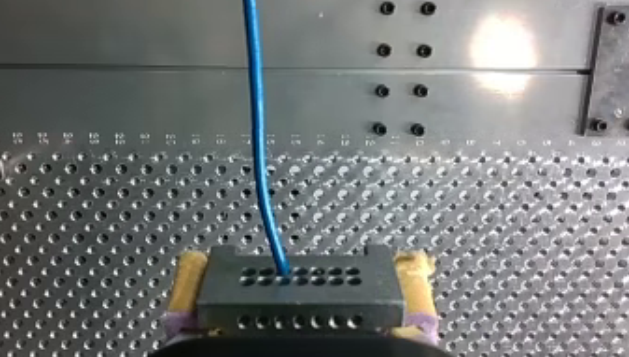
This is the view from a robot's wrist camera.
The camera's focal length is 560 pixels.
3D dist the spot at pixel x=71, y=184 to the spot at pixel x=473, y=156 (centimetres): 32.5
the spot at pixel x=628, y=114 camera range (centimetres): 44.8
sensor-to-spot at pixel x=473, y=156 distance (centimetres): 45.7
range to the spot at pixel x=30, y=227 (centimetres): 45.8
the spot at pixel x=71, y=184 depth from viewpoint (centimetres): 45.0
3D dist the spot at pixel x=460, y=156 to the spot at pixel x=588, y=294 (centimetres): 17.2
depth of the spot at pixel x=460, y=156 (centimetres): 45.7
